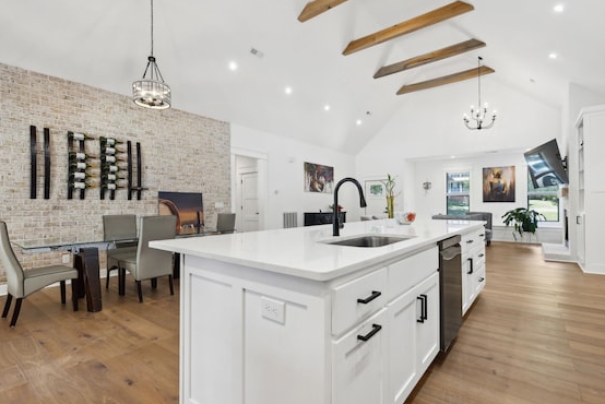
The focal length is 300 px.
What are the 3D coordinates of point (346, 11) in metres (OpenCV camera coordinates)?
(0.78, -3.34, 5.30)

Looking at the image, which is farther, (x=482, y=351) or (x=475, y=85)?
(x=475, y=85)

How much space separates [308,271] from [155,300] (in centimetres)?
318

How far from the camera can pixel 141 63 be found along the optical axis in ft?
15.1

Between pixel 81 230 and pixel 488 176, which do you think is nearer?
pixel 81 230

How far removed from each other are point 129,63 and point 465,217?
282 inches

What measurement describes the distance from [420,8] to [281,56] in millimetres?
2501

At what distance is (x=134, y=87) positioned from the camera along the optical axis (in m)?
3.33

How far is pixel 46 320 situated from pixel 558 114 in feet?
33.5

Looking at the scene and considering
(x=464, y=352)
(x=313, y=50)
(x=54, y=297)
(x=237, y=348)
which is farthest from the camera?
(x=313, y=50)

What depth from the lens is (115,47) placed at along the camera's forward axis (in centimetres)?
424

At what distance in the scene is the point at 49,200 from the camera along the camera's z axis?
4.26 meters

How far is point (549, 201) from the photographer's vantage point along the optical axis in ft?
27.0

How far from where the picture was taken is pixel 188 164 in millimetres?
5841

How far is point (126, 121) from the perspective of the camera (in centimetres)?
500

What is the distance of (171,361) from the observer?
6.92ft

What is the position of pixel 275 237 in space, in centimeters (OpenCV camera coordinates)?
(-16, 22, 186)

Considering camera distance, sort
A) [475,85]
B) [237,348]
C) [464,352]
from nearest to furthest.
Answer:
[237,348], [464,352], [475,85]

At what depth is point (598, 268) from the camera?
14.5 ft

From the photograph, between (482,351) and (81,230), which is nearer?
(482,351)

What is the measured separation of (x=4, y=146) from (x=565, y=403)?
5.93 meters

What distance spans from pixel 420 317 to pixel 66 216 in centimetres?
487

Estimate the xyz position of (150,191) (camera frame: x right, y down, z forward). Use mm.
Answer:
(-2618, -178, 5285)
